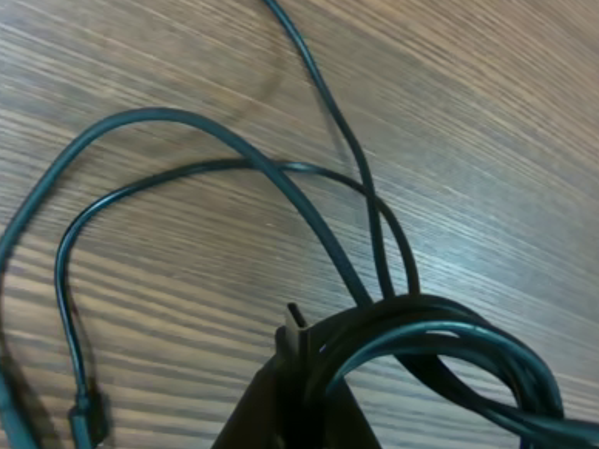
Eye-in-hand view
Query: depth of the surface at (x=570, y=411)
(1) 0.301 m
(2) 0.156 m
Result: 1
Query: Can you tell if the surface at (x=343, y=326) is more than 0.041 m away from the camera?
(1) Yes
(2) No
Result: 1
Query: Find the real distance, not the image one, between the surface at (x=570, y=411) and the surface at (x=365, y=90).
(1) 0.236 m
(2) 0.164 m
(3) 0.080 m
(4) 0.114 m
Result: 1
Query: Distance between the surface at (x=343, y=326) and the surface at (x=68, y=344) please
(1) 0.073 m
(2) 0.128 m
Result: 2
Query: Distance of the surface at (x=365, y=90) from camera < 0.09 m?
(1) No
(2) Yes
Result: 1
